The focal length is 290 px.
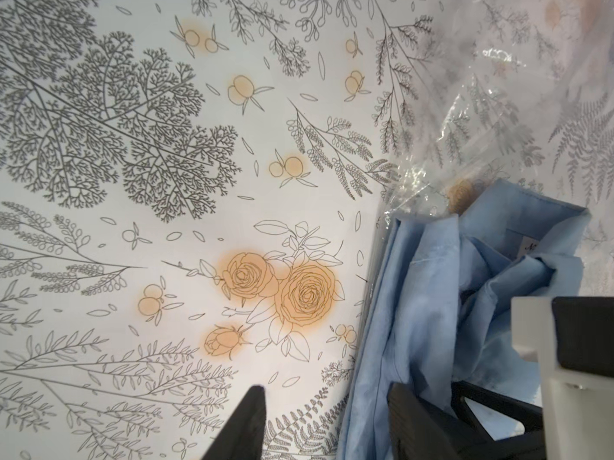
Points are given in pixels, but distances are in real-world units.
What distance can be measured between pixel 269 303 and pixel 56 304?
0.106m

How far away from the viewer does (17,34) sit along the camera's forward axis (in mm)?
129

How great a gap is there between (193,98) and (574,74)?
334 mm

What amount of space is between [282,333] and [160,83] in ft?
0.495

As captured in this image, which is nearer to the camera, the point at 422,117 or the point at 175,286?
the point at 175,286

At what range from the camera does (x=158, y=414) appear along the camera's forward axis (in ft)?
0.566

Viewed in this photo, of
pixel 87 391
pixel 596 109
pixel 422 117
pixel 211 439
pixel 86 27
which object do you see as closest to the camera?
pixel 86 27

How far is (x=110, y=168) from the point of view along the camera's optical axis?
0.147 m

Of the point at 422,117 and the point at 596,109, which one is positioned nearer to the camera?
the point at 422,117

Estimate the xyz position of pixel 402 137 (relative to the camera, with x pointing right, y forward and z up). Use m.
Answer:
(0.068, 0.203, 0.061)

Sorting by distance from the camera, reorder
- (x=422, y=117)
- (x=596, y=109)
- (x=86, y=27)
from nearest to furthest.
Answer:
(x=86, y=27) < (x=422, y=117) < (x=596, y=109)

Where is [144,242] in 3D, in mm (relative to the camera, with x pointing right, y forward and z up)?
(-84, 157, -6)

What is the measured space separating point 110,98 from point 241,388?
0.167m

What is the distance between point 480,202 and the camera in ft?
0.716

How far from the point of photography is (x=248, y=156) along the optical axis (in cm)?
16.8

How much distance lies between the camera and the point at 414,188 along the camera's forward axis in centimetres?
21.3

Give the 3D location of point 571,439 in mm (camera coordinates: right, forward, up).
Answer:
(111, 115, -82)

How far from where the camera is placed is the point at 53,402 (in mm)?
153

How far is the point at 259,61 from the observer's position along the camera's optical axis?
16.3 cm

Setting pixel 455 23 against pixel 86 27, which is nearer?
pixel 86 27

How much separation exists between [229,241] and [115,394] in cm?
9.8

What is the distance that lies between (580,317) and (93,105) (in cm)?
23.4

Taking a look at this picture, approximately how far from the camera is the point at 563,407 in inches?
4.61
